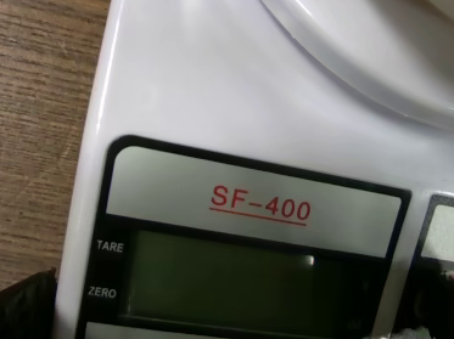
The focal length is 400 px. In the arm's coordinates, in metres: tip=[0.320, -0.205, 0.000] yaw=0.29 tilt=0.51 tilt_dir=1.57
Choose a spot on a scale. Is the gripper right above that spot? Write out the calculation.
Scale: pixel (275, 182)
Spot straight below the gripper: (250, 298)
Offset right in the image ≈ 0.003 m
Offset up in the image ≈ 0.028 m
Image right, in the arm's axes = (cos(yaw), sin(yaw)) = (cos(0.29), sin(0.29)) = (0.958, 0.286)
Image up, in the arm's axes = (-sin(yaw), cos(yaw)) = (-0.286, 0.958)
Move = offset right · image right + offset up · image up = 0.003 · (0.958, 0.286) + 0.028 · (-0.286, 0.958) = (-0.005, 0.028) m
New position = tip + move = (0.320, -0.205) + (-0.005, 0.028) = (0.315, -0.177) m
Distance to move = √((-0.005)² + 0.028²) = 0.028 m
Lined up (within 0.02 m)? 0.028 ≥ 0.02, so no
